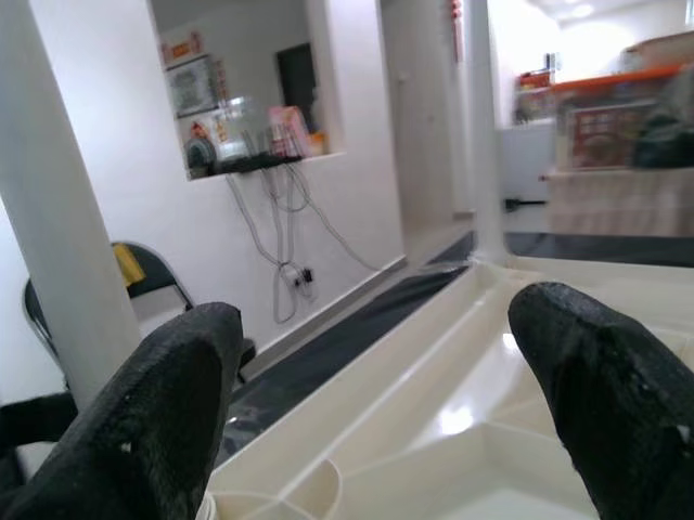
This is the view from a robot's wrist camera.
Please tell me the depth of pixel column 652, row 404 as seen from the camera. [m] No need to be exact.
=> roughly 0.06 metres
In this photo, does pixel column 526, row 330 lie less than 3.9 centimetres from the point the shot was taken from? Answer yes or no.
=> no
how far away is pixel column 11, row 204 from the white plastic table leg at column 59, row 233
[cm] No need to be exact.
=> roughly 2 centimetres
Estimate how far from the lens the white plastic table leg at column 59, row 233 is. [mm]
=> roughly 193 millimetres
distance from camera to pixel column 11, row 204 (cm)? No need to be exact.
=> roughly 19 centimetres
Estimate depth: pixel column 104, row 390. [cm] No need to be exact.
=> roughly 7 centimetres
